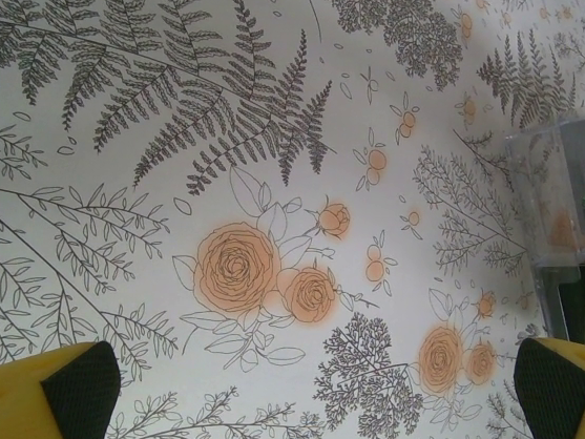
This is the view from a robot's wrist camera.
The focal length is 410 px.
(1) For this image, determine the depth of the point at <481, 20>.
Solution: 28.1 cm.
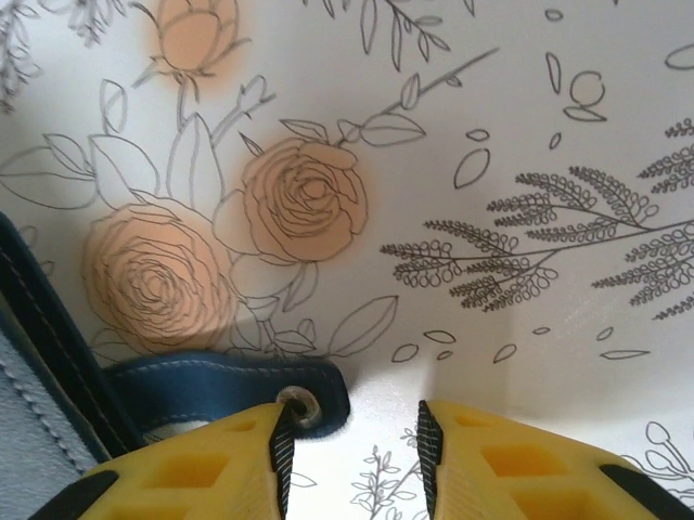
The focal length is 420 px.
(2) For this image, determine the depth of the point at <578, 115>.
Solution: 7.6 cm.
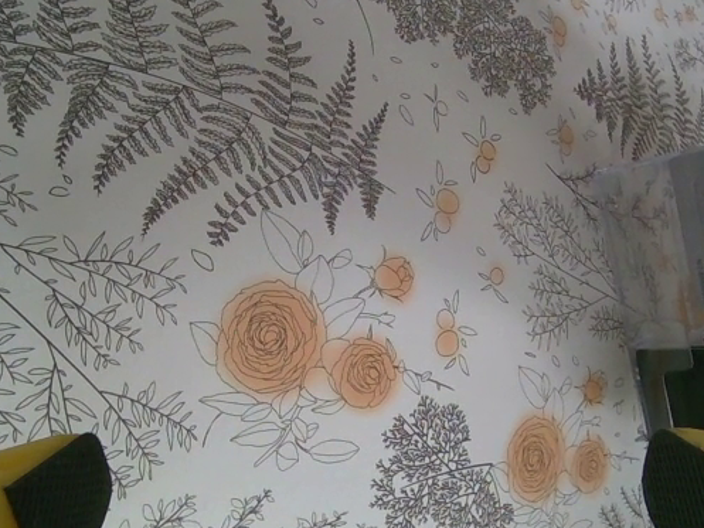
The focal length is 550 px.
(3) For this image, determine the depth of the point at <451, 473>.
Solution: 23.2 cm.
